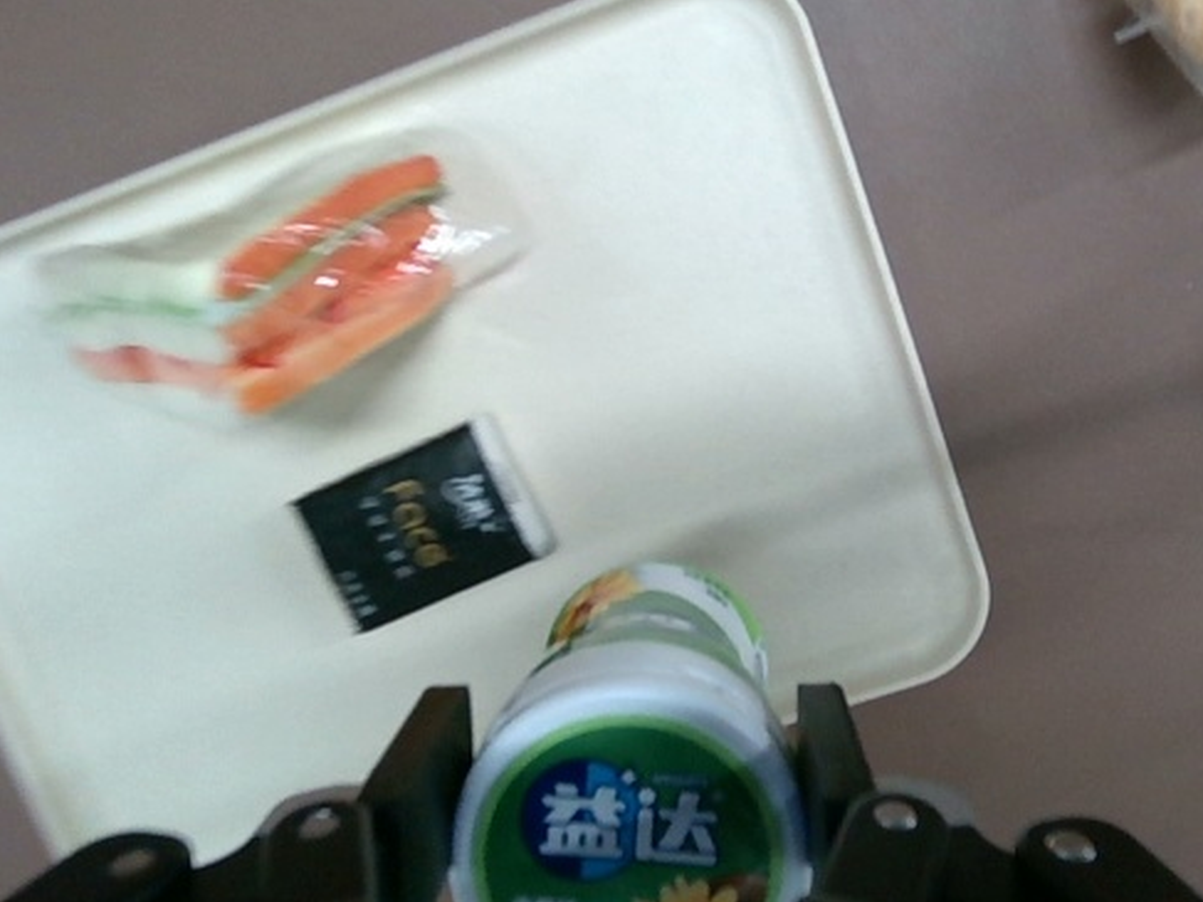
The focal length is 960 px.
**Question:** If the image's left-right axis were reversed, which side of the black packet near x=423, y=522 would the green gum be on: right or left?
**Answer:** left

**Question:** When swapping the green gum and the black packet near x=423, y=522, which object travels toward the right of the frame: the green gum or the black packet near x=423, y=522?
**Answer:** the black packet

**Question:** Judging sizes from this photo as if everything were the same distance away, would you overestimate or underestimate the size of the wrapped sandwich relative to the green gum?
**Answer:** underestimate

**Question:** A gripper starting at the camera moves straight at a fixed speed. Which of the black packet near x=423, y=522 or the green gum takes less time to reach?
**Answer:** the green gum

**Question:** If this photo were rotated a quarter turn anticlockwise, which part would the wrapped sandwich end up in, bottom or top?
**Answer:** bottom

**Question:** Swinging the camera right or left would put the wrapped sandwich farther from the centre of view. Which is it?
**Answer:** right

